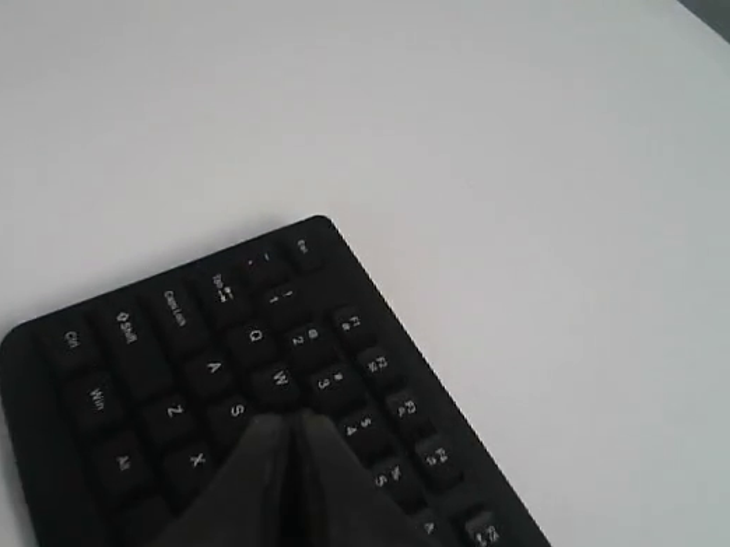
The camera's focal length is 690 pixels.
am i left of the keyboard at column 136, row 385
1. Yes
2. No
2

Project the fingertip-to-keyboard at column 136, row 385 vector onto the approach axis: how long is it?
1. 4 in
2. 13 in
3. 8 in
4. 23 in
1

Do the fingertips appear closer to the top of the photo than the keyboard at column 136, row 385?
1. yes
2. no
2

